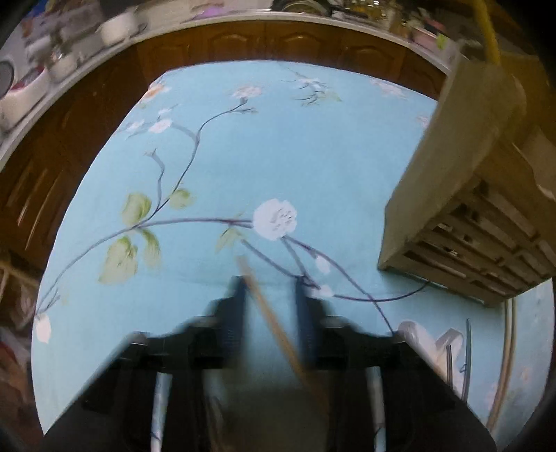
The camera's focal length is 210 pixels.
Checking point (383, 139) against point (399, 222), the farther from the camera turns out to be point (383, 139).
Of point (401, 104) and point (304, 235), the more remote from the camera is point (401, 104).
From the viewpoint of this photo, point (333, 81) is 0.258 m away.
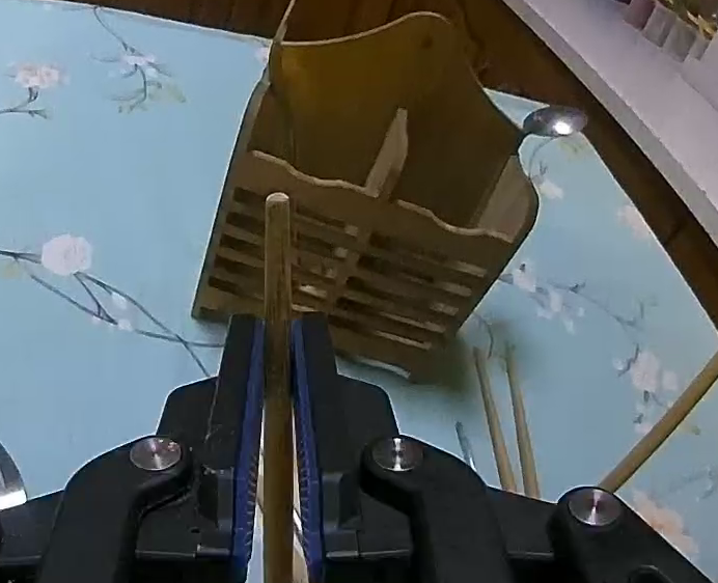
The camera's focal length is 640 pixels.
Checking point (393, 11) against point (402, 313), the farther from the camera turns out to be point (393, 11).
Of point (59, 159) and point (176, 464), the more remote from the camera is point (59, 159).
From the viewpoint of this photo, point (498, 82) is 1.013 m away.
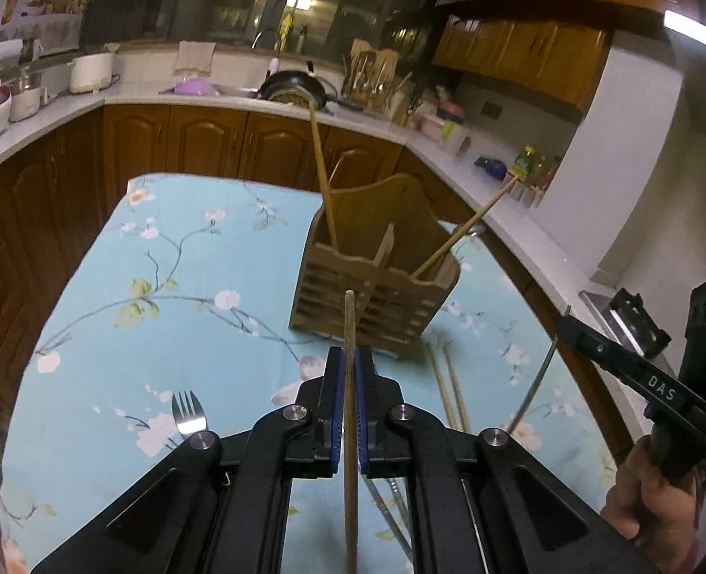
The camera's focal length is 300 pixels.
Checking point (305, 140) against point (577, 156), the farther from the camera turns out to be point (305, 140).
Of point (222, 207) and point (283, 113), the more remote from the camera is point (283, 113).
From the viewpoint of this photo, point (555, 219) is 0.853 m away.
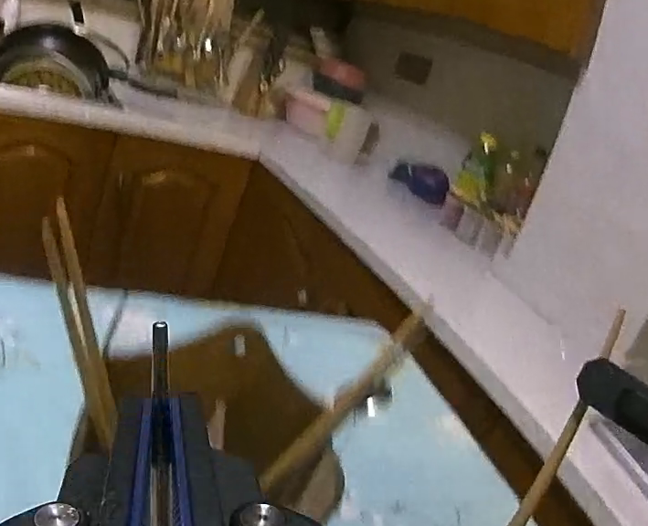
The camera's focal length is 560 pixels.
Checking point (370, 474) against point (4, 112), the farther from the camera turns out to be point (4, 112).
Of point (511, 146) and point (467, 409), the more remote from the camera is point (511, 146).
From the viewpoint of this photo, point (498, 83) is 1.480 m away.
